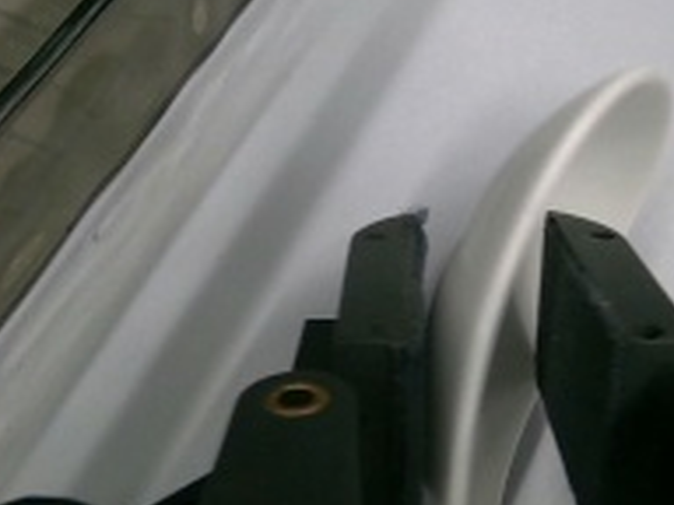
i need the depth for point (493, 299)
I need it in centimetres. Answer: 8.8cm
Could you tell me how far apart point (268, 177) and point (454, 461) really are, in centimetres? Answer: 6.3cm
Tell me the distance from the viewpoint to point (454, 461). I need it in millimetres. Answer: 82mm
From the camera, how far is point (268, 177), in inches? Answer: 5.1in
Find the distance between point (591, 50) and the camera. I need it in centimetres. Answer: 14.0cm
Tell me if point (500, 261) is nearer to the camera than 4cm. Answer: Nope
